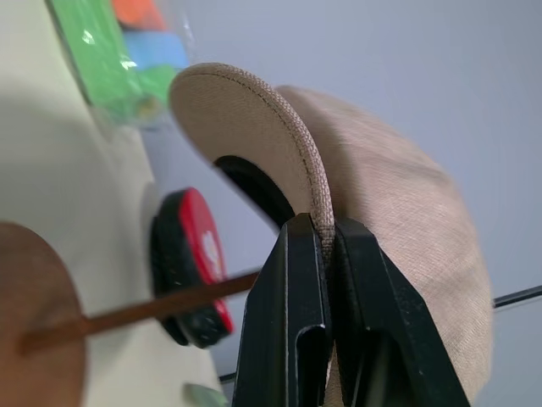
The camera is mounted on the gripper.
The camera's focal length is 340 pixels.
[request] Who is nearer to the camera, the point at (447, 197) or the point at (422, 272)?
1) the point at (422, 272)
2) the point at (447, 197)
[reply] 1
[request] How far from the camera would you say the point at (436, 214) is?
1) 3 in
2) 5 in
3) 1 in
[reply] 2
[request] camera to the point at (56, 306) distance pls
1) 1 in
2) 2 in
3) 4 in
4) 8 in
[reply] 4
